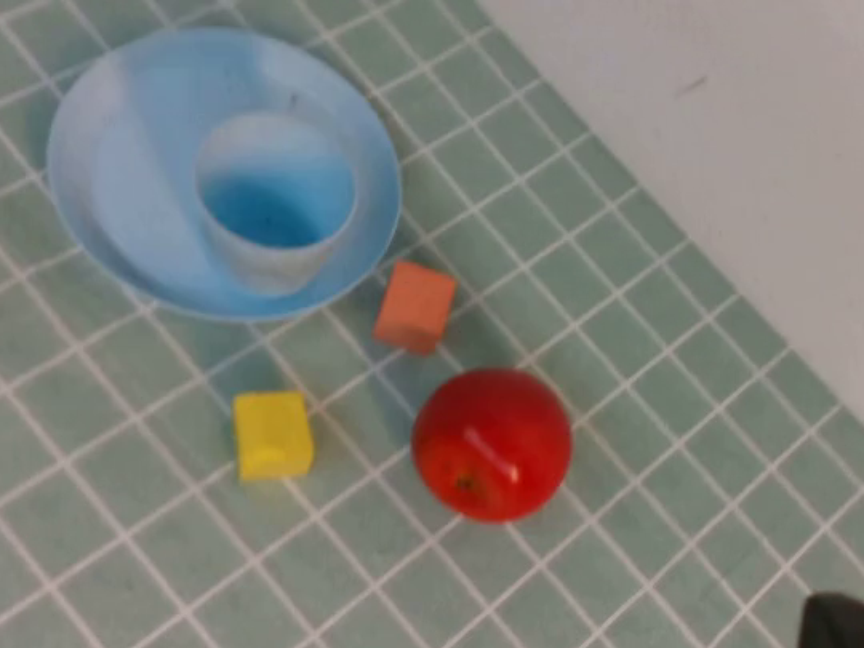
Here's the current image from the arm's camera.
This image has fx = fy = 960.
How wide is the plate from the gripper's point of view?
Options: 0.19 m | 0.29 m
0.19 m

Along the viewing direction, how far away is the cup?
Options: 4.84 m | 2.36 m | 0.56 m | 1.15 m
0.56 m

